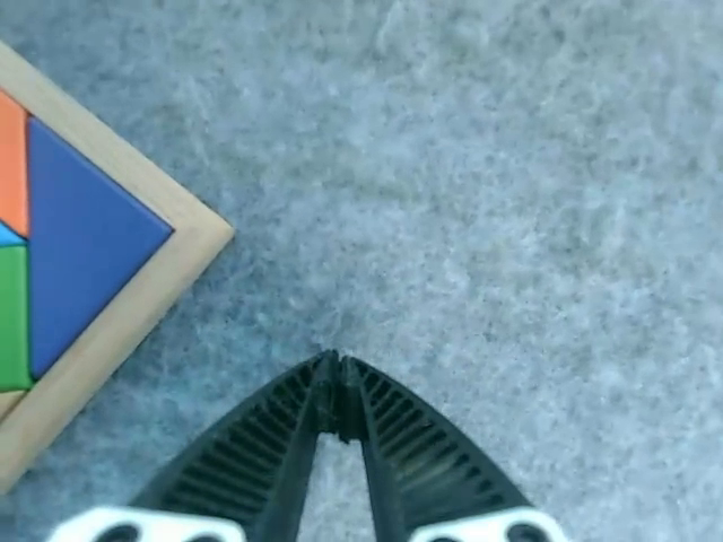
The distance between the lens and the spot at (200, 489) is 0.082 m.
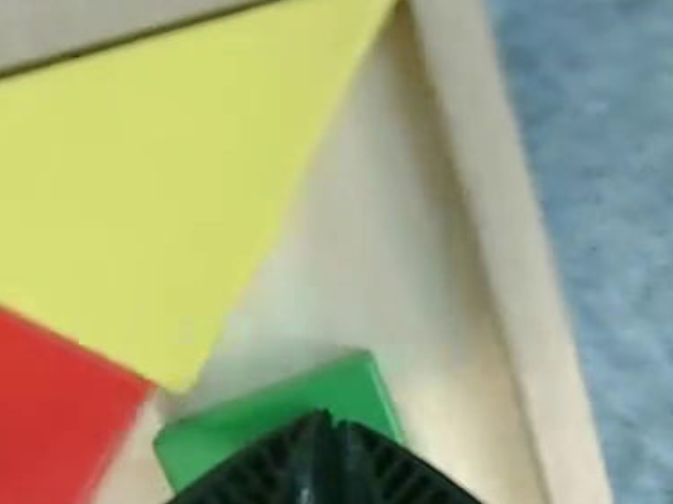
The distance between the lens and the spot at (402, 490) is 0.103 m.
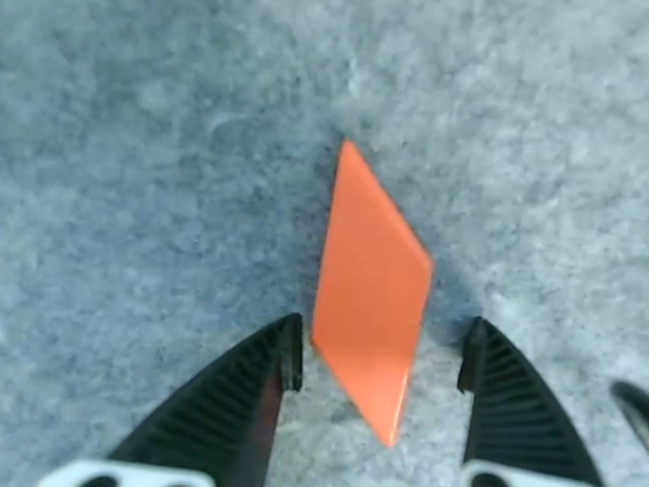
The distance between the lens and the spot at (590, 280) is 0.115 m.
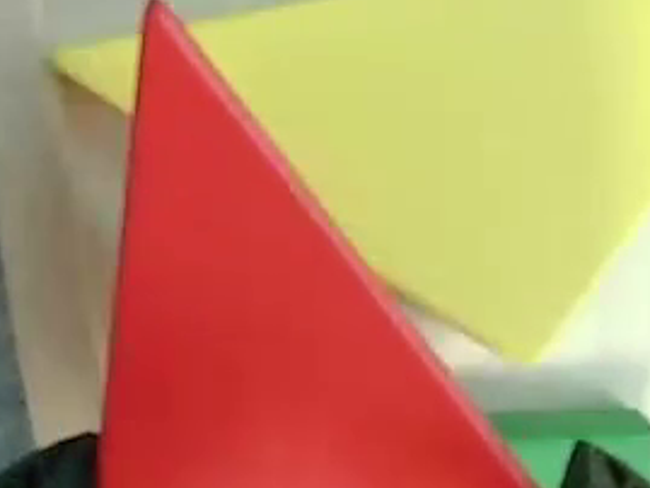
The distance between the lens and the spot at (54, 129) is 0.126 m.
